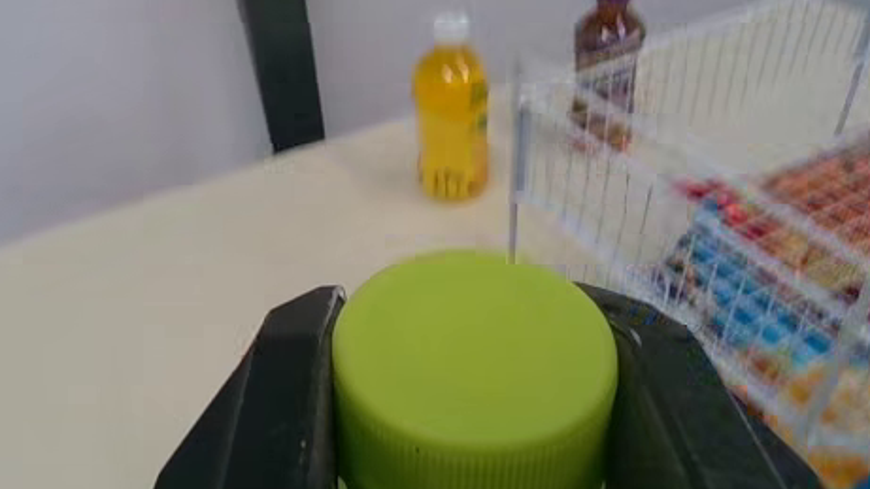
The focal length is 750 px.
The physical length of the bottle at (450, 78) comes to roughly 6.2 inches.
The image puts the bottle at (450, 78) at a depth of 22.8 inches.
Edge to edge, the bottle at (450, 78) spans 2.3 inches.
